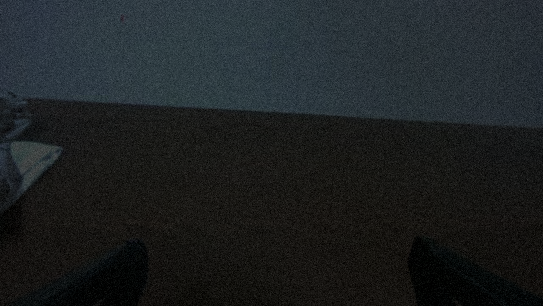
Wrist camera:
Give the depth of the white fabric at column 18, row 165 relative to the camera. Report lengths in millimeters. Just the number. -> 352
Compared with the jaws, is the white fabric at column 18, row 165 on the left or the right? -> left
